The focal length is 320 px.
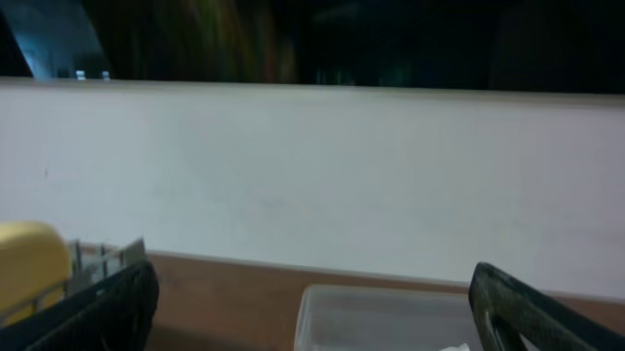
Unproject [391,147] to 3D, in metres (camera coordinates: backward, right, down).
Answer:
(-0.603, 0.155, -0.050)

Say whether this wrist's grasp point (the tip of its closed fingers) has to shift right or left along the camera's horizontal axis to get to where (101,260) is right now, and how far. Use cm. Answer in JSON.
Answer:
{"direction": "left", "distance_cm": 31.0}

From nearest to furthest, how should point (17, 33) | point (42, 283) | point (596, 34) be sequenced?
point (42, 283) < point (596, 34) < point (17, 33)

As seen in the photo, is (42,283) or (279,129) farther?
(279,129)

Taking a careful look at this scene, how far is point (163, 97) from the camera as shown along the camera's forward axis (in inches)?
25.30

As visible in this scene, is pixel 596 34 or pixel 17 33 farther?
pixel 17 33

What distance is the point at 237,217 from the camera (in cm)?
67.3

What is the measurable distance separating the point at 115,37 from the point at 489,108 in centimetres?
74.3

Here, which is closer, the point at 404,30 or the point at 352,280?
the point at 404,30

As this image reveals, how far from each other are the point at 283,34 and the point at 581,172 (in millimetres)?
601

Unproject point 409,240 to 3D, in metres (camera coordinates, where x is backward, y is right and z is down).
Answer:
(-0.634, 0.200, 0.133)

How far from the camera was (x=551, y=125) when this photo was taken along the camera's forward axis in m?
0.558

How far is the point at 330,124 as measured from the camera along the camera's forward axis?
60.9 cm

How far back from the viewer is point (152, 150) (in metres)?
0.668

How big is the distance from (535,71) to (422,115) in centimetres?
20.7

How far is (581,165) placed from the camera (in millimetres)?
565

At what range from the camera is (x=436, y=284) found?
0.627m

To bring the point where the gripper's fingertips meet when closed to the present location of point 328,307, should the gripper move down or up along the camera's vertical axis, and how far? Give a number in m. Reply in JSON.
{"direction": "down", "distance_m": 0.139}

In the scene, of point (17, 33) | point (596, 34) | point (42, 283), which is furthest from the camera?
point (17, 33)

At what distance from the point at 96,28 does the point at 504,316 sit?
0.820m

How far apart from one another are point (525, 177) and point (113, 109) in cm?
82.9

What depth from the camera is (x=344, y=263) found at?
663 mm

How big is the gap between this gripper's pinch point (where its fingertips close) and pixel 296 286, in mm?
538

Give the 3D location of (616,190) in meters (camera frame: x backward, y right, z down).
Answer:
(-0.565, 0.553, 0.030)

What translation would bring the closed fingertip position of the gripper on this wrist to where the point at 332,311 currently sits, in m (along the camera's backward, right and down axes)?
(-0.316, 0.030, 0.144)

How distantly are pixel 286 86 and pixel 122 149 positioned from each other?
1.256ft

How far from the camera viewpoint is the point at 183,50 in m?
0.628
